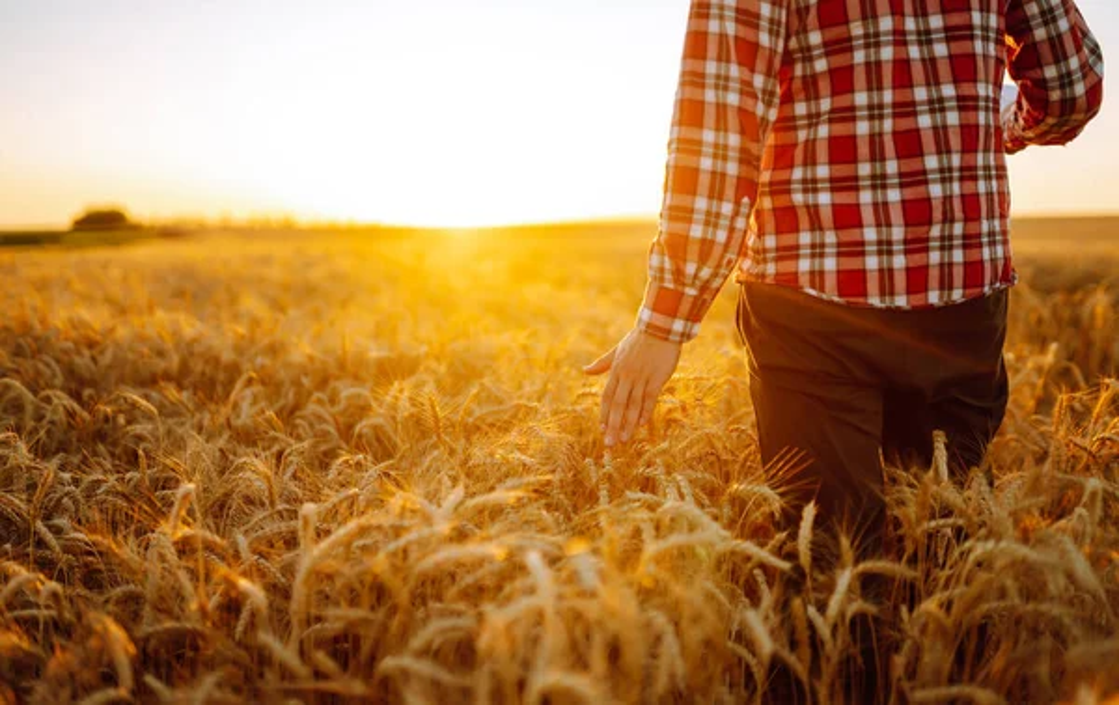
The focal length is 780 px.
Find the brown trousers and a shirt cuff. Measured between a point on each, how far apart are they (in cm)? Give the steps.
Brown trousers: pixel (870, 390), depth ≈ 111.6 cm
Shirt cuff: pixel (672, 314), depth ≈ 110.5 cm
Offset across the image ≈ 30.6 cm
Depth offset = 111.6 − 110.5 = 1.1 cm
Total distance = √(offset across the image² + depth offset²) = √(30.6² + 1.1²) = 30.6 cm
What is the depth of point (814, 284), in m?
1.086
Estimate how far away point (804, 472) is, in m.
1.131
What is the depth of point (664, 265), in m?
1.103
